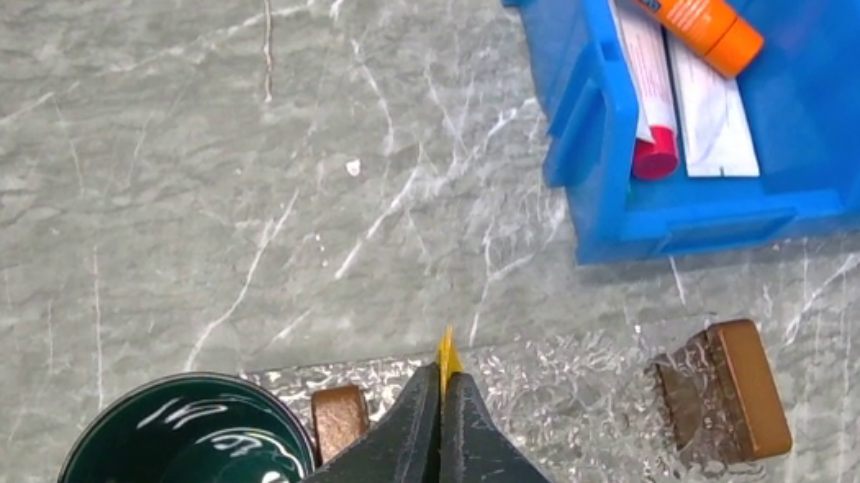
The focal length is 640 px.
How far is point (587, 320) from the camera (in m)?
0.358
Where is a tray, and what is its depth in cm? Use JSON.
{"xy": [583, 392], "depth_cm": 34.4}
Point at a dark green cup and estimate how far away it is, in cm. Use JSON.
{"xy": [200, 436], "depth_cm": 28.8}
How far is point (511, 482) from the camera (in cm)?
8.3
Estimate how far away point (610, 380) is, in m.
0.349
